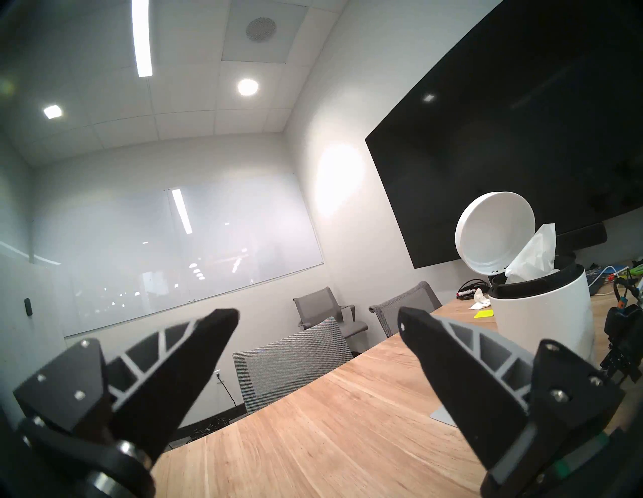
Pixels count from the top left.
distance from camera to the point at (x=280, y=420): 0.64 m.
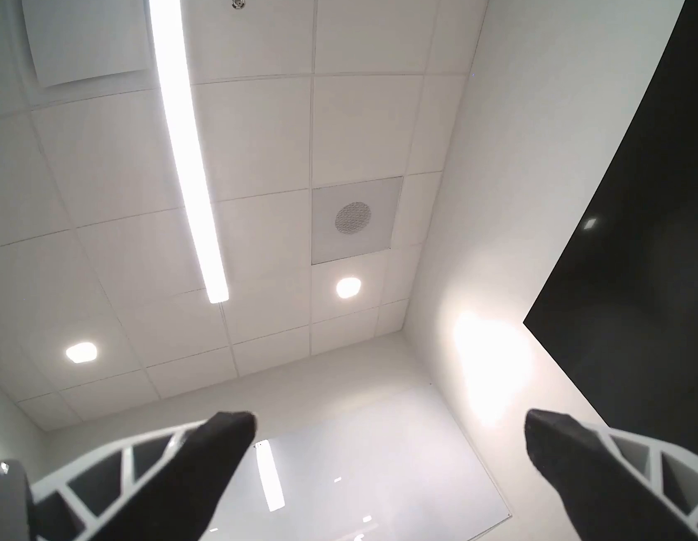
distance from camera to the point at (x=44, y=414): 2.67 m.
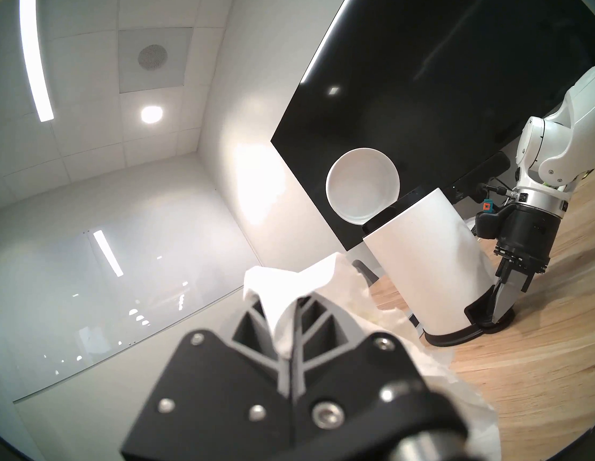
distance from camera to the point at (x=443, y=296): 0.40 m.
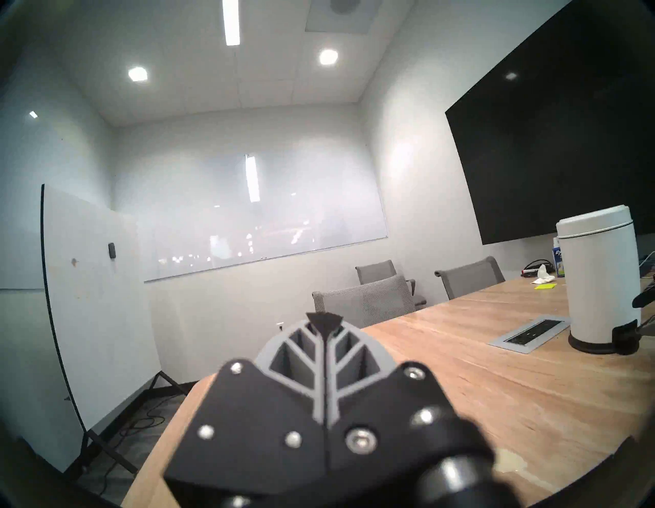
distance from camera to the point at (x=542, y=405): 0.30 m.
